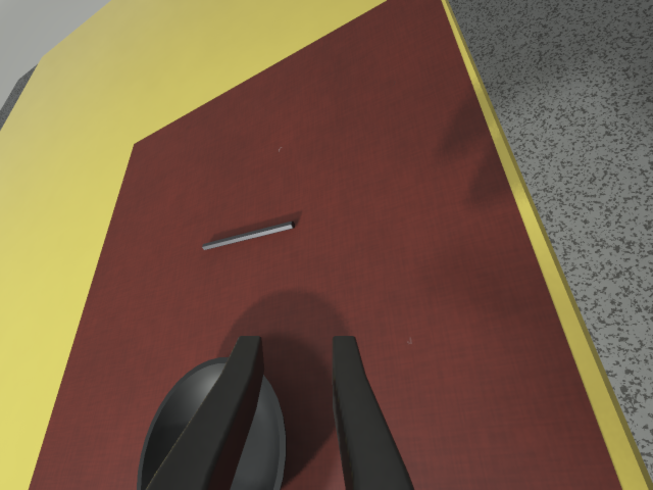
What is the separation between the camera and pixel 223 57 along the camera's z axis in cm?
40.4

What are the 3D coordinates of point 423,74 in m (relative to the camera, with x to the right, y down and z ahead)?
(0.062, -0.109, 0.245)

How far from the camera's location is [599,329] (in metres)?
0.746

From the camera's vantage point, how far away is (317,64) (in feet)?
1.018

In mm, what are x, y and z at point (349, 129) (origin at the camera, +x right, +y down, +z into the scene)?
(15, -77, 257)

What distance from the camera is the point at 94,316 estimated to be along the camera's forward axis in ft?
1.005

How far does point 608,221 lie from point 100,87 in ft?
3.235

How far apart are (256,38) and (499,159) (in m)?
0.299

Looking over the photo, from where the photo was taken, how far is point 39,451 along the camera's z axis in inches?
10.47

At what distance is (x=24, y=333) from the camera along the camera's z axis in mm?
350

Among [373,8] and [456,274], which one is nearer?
[456,274]

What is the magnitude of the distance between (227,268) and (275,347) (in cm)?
7.3

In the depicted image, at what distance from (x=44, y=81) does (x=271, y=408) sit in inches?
35.26

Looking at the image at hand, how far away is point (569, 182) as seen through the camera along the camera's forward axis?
90.0cm

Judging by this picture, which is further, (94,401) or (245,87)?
(245,87)

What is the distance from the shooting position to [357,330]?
0.617ft

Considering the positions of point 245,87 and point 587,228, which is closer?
point 245,87
